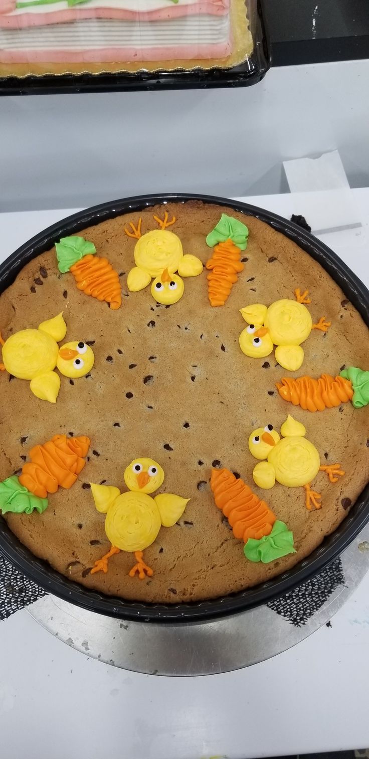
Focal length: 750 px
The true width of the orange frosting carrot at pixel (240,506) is 0.03 m.
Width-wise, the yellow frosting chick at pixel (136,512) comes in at 0.06 m.
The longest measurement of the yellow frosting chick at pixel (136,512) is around 0.09 m.
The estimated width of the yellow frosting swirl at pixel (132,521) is 0.04 m.
